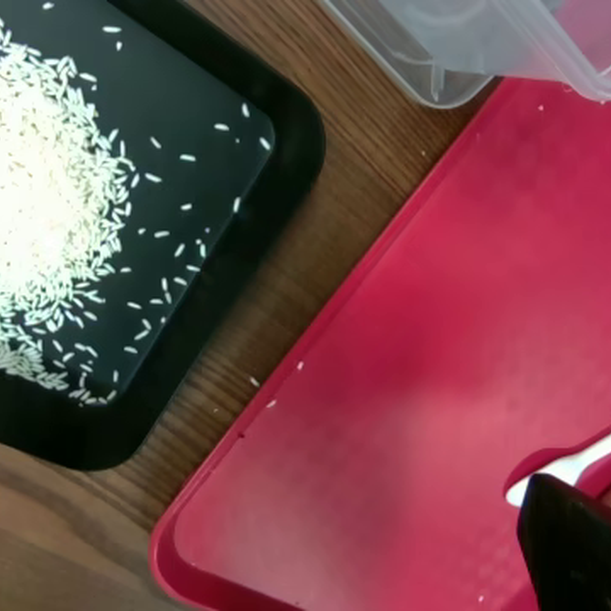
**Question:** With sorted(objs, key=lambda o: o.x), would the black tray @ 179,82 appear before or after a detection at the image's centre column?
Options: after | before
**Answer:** before

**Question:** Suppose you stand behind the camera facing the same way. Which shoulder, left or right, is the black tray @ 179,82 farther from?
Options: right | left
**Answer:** right

